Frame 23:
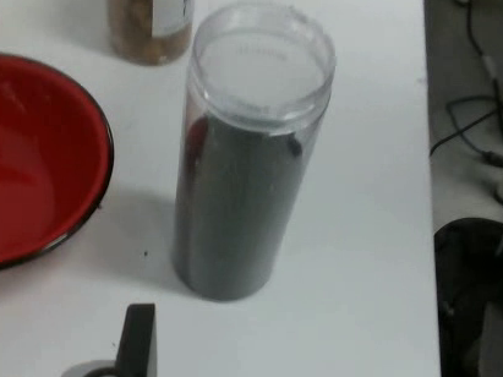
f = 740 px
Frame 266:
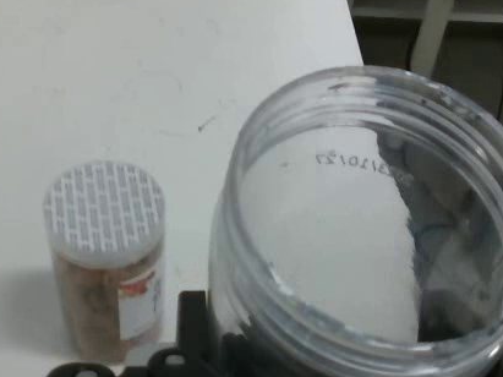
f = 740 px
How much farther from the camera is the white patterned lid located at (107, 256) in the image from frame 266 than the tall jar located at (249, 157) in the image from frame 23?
4.9 centimeters.
